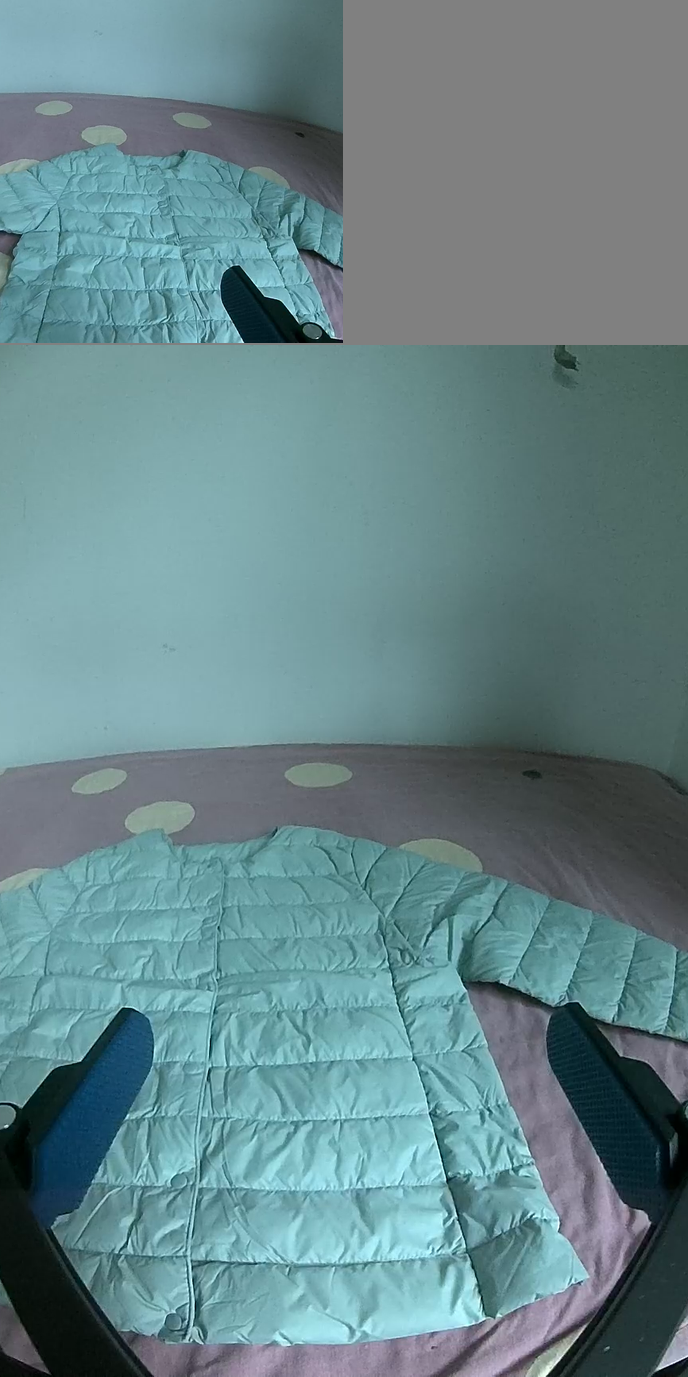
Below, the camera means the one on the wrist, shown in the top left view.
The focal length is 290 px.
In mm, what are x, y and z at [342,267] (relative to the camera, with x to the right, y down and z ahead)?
(318, 158, 437)

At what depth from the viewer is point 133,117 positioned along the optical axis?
2.587 ft

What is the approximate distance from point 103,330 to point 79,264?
9.9cm

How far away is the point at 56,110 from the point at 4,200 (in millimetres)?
425

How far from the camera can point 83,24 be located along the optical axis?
2.600ft

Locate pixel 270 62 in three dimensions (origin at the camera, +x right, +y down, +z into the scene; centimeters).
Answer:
(34.7, -36.2, 89.5)

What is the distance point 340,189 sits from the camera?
2.231 feet

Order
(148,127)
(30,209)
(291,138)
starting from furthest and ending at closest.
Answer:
1. (291,138)
2. (148,127)
3. (30,209)

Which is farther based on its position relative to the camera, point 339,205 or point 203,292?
point 339,205

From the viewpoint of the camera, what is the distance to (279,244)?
1.471 ft

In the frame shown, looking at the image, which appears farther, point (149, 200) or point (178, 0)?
point (178, 0)

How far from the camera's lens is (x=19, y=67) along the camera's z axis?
0.837 metres

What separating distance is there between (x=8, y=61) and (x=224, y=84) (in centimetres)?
72.6

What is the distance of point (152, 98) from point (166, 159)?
1.269 feet

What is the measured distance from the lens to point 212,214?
1.599 ft

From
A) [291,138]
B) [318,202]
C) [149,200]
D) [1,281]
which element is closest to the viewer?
[1,281]

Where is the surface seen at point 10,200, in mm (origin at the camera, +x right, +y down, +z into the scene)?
(-257, 45, 418)

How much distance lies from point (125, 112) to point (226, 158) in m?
0.321

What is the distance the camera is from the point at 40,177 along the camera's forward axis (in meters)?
0.481

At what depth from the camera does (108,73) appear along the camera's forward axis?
886 millimetres

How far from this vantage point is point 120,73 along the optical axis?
2.919 ft

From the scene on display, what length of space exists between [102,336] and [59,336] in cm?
4.6
